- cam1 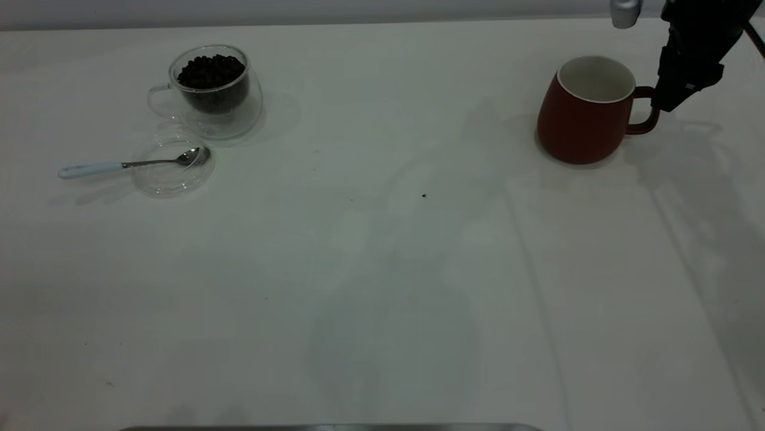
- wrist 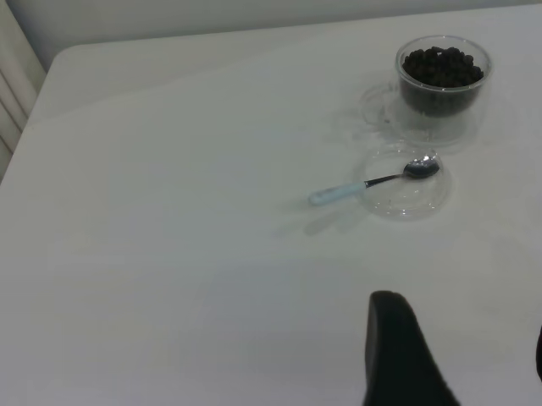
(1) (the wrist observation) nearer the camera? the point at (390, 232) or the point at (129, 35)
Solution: the point at (390, 232)
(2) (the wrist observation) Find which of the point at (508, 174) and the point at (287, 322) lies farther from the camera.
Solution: the point at (508, 174)
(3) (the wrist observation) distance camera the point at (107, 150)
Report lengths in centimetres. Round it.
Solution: 55 cm
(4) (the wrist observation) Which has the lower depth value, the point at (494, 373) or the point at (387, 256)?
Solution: the point at (494, 373)
